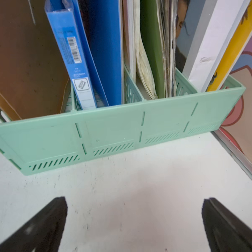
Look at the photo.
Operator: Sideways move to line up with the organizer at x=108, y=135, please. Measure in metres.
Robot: I'd say 0.040 m to the left.
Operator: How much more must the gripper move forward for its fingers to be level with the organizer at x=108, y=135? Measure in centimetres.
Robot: 9.9 cm ahead.
